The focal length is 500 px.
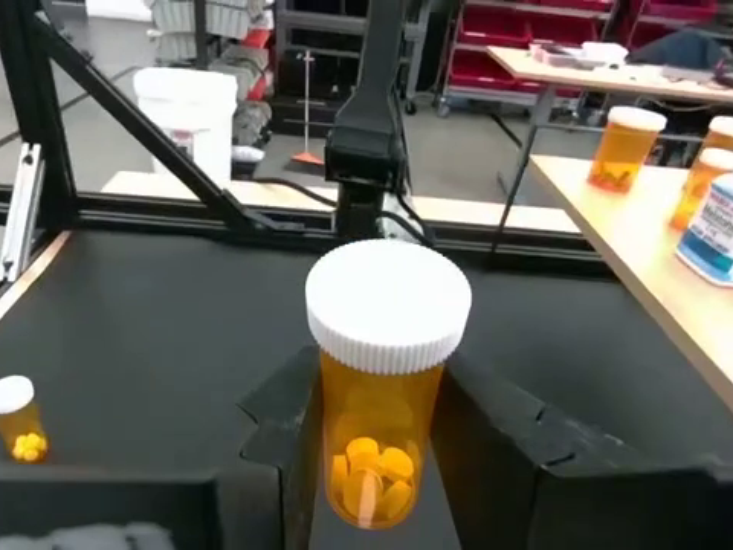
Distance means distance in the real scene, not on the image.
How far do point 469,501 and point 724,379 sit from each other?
253 millimetres

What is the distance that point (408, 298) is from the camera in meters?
0.08

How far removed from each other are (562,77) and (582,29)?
1.85m

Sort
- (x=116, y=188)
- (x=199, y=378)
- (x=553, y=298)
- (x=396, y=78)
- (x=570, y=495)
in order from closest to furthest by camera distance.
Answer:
(x=570, y=495)
(x=199, y=378)
(x=396, y=78)
(x=553, y=298)
(x=116, y=188)

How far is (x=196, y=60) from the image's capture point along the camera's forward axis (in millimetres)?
2300

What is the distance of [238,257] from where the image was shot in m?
0.56

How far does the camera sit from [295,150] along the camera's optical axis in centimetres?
308.4

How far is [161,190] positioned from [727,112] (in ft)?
9.83

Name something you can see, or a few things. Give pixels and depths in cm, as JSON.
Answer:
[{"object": "orange bottle", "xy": [382, 401], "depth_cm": 8.4}]

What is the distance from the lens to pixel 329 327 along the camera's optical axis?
7.6 centimetres

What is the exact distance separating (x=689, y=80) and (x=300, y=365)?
118.56 inches

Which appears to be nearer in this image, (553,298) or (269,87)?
(553,298)

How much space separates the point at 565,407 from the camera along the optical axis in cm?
44.1

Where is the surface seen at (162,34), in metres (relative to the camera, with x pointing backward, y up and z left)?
(-2.212, 1.120, 0.950)

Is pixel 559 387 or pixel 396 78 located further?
pixel 396 78

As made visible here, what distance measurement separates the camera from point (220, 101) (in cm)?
212.4

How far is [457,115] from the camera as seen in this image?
419.9cm

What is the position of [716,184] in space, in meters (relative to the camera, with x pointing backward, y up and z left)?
(-0.343, 0.060, -0.229)
